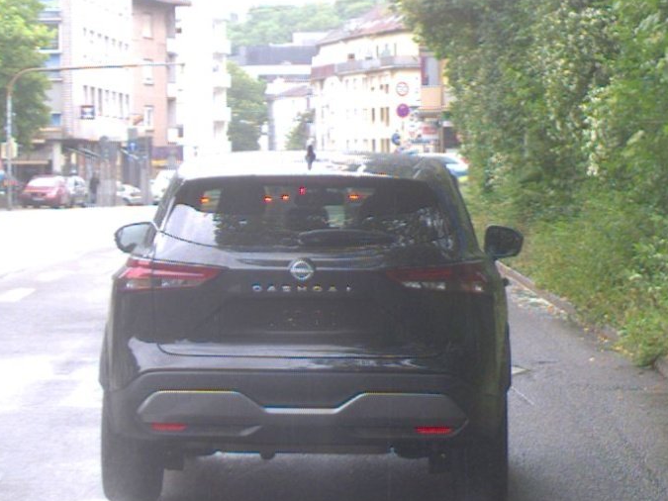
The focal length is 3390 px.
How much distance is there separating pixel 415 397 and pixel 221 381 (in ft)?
2.67

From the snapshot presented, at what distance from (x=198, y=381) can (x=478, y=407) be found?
3.84ft

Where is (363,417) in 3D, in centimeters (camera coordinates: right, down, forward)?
(12, 68, 1401)

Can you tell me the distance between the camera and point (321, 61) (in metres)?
14.0

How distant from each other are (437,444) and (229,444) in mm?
861

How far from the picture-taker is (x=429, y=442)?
1400 centimetres

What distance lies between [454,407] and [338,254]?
0.79 m

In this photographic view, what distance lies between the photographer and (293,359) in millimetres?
14089

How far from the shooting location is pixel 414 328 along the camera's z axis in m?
14.1

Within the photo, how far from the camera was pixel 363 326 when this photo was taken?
14.1 m

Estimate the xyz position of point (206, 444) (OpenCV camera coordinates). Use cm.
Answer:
(-53, 80, 1406)

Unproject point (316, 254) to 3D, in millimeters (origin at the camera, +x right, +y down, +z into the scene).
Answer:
(-75, 20, 14074)

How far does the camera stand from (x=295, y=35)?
46.3ft

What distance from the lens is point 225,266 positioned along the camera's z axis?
14.2 metres

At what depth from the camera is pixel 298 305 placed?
14069 mm

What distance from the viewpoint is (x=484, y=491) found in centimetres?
1415
